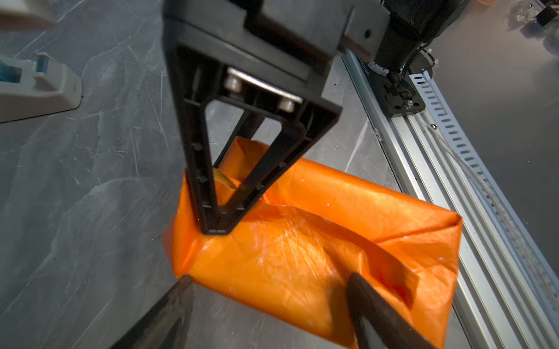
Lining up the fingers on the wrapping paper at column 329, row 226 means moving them 32mm to the right and 10mm up.
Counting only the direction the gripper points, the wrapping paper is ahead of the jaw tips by 25mm.
